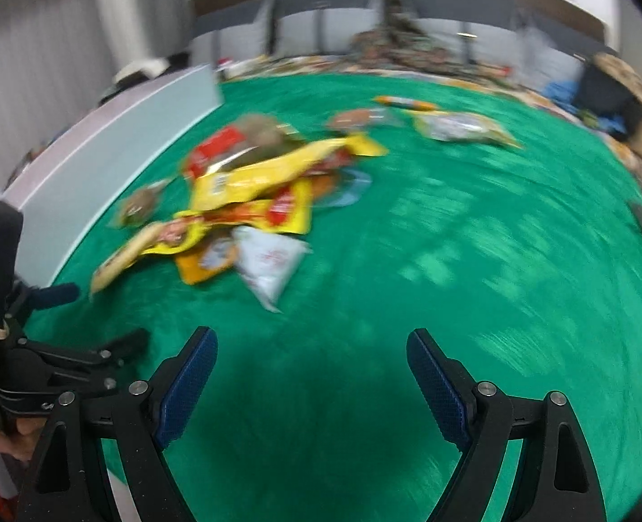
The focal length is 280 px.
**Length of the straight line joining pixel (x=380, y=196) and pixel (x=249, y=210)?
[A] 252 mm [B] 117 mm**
B

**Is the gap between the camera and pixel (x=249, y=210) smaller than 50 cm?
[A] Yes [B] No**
A

